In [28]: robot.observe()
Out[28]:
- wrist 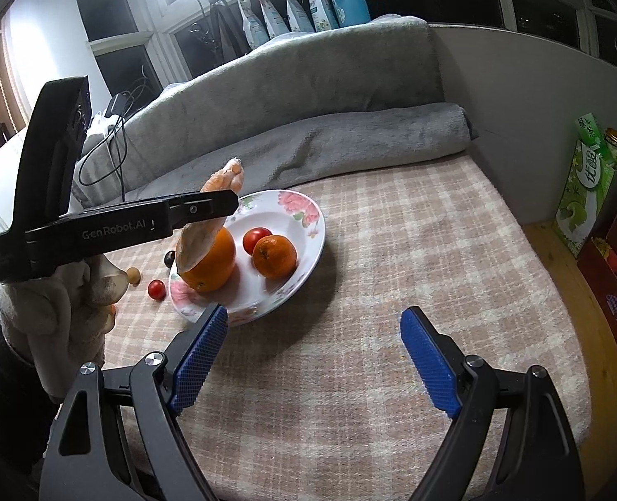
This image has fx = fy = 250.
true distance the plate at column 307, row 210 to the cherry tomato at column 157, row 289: 20.6 cm
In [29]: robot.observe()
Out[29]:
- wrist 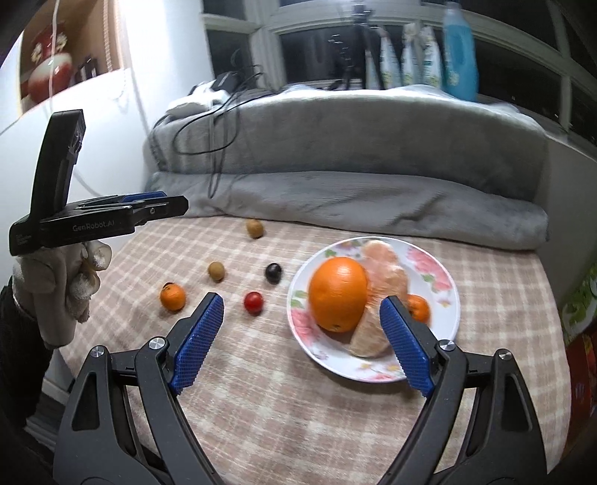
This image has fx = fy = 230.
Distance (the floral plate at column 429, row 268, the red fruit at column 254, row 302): 20.4 cm
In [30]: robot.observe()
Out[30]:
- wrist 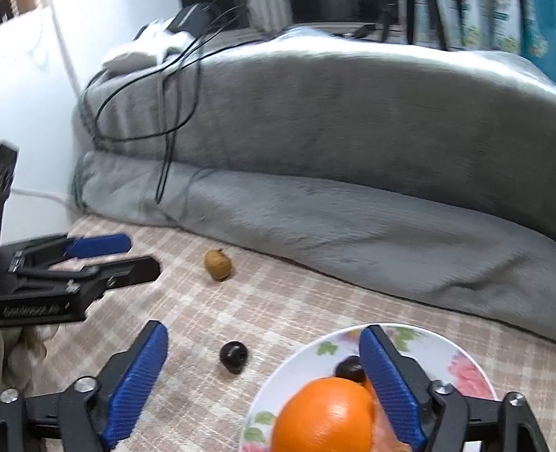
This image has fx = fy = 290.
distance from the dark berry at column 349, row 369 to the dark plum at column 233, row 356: 9.1 cm
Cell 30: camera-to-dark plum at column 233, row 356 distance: 20.8 cm
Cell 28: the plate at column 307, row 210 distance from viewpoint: 25.9 cm
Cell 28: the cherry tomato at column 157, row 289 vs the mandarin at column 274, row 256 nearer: The mandarin
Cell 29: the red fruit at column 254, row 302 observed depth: 24.9 cm
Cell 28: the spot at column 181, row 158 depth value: 38.8 cm
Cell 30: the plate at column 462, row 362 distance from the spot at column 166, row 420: 23.0 cm
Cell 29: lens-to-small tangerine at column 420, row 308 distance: 18.4 cm
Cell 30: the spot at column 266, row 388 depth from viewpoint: 17.0 cm
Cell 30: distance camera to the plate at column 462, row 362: 16.0 cm
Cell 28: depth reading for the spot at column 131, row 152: 37.2 cm
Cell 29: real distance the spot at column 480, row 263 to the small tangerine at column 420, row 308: 16.2 cm
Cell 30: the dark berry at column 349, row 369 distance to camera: 16.9 cm
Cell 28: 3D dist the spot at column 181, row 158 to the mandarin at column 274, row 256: 30.6 cm
